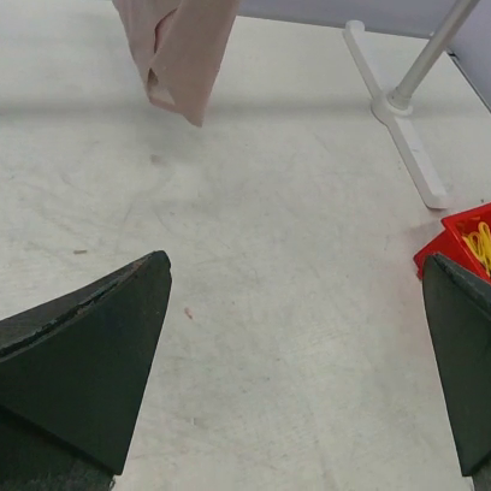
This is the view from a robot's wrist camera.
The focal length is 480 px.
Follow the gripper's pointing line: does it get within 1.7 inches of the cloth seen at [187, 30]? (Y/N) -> N
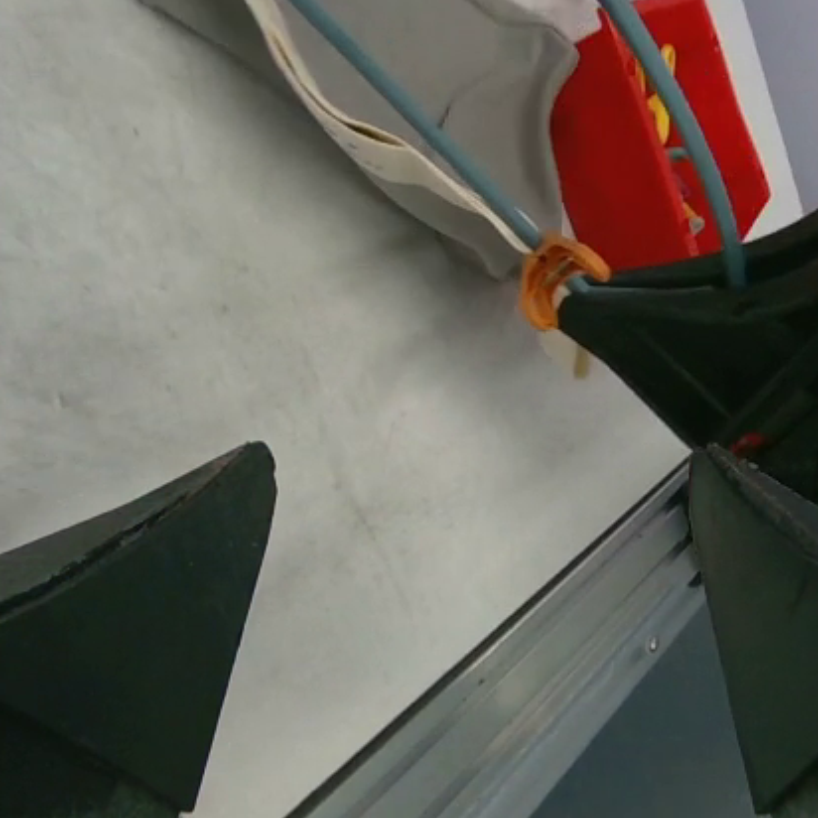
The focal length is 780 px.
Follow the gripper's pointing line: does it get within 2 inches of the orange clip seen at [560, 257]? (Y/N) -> N
